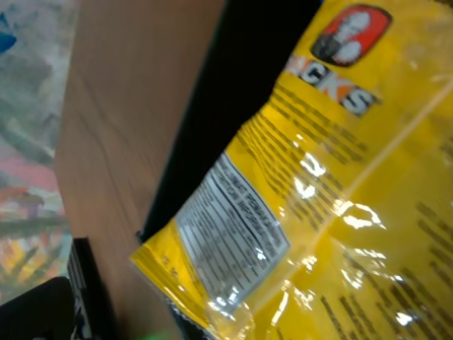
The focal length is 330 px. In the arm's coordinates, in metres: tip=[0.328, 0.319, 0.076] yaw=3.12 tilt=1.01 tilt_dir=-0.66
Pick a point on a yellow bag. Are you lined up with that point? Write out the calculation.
Yellow bag: at (356, 248)
Spot straight below the gripper: (234, 301)
Error right in the picture ~ 0.038 m
Error up in the picture ~ 0.018 m
Picture right, in the arm's axes = (cos(yaw), sin(yaw)) = (cos(3.12), sin(3.12)) = (-1.000, 0.022)
Picture up, in the arm's axes = (-sin(yaw), cos(yaw)) = (-0.022, -1.000)
Move = error right * picture right + error up * picture up = 0.038 * (-1.000, 0.022) + 0.018 * (-0.022, -1.000) = (-0.038, -0.017) m
Target = tip + move = (0.328, 0.319) + (-0.038, -0.017) = (0.290, 0.302) m
Distance to move = sqrt((-0.038)**2 + (-0.017)**2) = 0.042 m
Lined up (within 0.02 m)? 0.042 >= 0.02, so no
